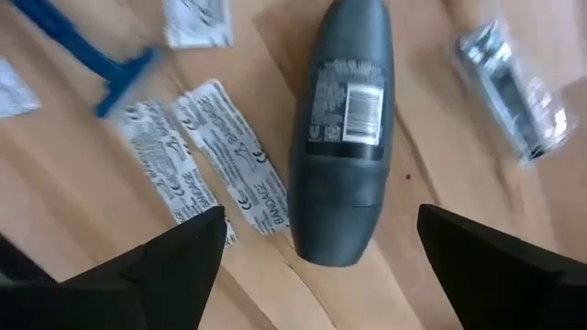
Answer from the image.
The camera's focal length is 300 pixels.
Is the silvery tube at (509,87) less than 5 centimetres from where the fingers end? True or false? false
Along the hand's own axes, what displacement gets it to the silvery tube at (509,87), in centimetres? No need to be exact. right: 9 centimetres, then up: 4 centimetres, then forward: 5 centimetres
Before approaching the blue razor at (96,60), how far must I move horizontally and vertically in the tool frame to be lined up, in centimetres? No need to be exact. left: 9 centimetres, then up: 5 centimetres
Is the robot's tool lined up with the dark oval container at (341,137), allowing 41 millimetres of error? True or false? true
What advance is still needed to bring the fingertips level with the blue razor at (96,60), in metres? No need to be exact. ~0.03 metres
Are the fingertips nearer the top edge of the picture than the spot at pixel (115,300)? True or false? true
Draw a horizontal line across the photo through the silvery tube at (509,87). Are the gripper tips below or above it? below
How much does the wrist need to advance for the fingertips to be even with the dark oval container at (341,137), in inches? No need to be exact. ~1 inch
